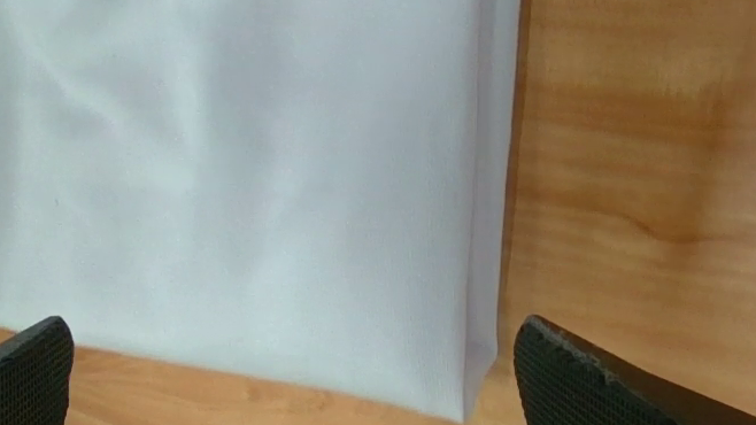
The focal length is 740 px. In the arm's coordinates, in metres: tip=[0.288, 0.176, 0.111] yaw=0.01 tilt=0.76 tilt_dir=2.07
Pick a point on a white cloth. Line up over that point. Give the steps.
White cloth: pixel (190, 6)
Going straight down, the gripper lands at: (407, 239)
Gap right in the image ≈ -0.075 m
Gap up in the image ≈ 0.069 m
Image right, in the arm's axes = (cos(yaw), sin(yaw)) = (cos(0.01), sin(0.01)) = (1.000, 0.010)
Image up, in the arm's axes = (-sin(yaw), cos(yaw)) = (-0.010, 1.000)
Move = gap right · image right + gap up · image up = -0.075 · (1.000, 0.010) + 0.069 · (-0.010, 1.000) = (-0.076, 0.068) m
Target = tip + move = (0.288, 0.176) + (-0.076, 0.068) = (0.212, 0.244) m
Length of the move = √((-0.076)² + 0.068²) = 0.102 m
Lined up before the move (within 0.02 m)? 0.102 ≥ 0.02, so no
